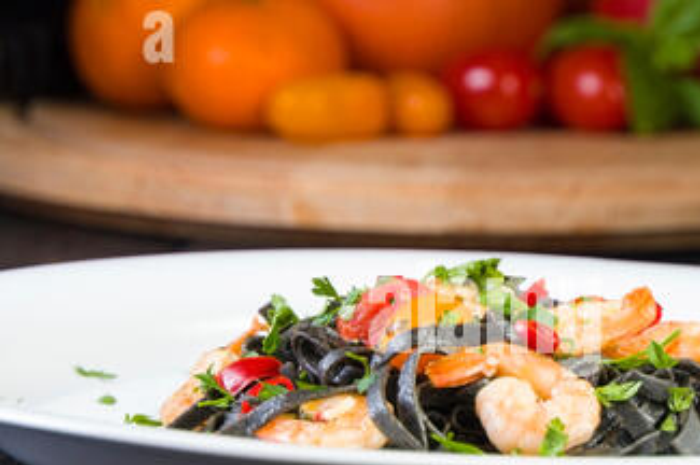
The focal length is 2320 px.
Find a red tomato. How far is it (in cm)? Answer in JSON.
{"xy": [496, 89], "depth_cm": 85.0}
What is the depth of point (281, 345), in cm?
51.8
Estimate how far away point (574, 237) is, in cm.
75.3
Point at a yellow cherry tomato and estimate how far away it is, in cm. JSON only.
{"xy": [330, 108], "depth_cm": 82.2}
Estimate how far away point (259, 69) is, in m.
0.83
